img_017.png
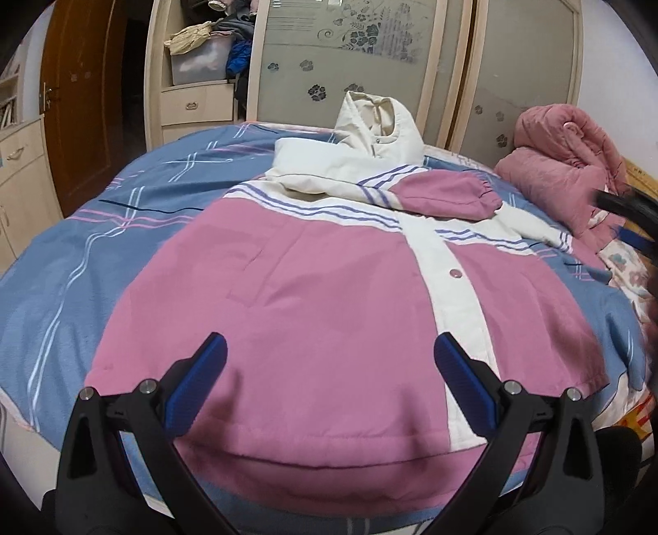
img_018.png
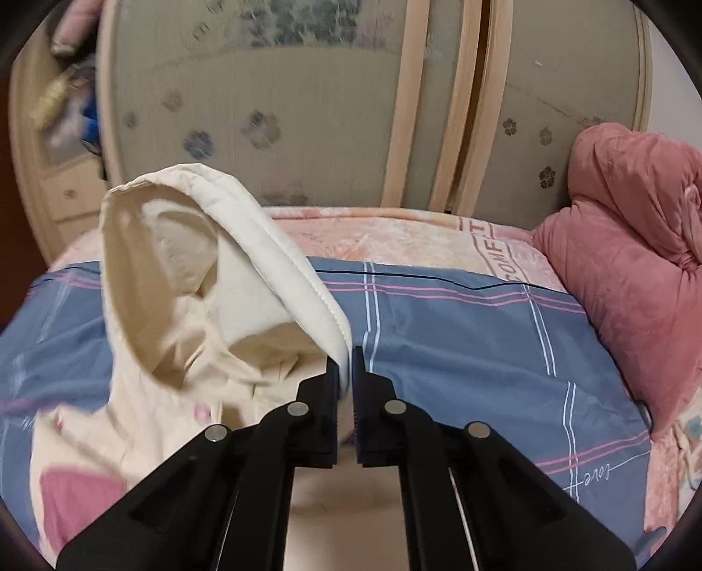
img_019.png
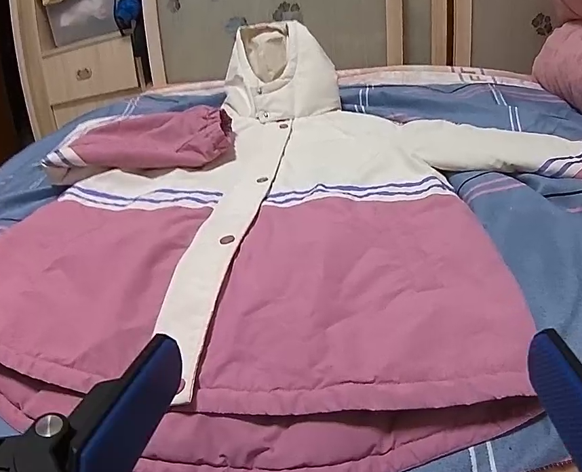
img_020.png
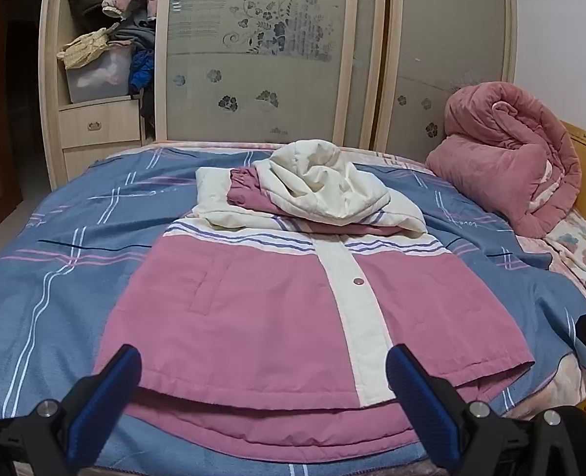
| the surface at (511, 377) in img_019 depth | 23.6 centimetres |
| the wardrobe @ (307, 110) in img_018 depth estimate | 52.3 centimetres |
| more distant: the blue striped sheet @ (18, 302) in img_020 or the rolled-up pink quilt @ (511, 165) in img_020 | the rolled-up pink quilt |
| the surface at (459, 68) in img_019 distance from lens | 112.3 centimetres |
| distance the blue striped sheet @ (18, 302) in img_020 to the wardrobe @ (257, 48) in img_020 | 119.7 centimetres |
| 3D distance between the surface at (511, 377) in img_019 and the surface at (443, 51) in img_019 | 123.1 centimetres |
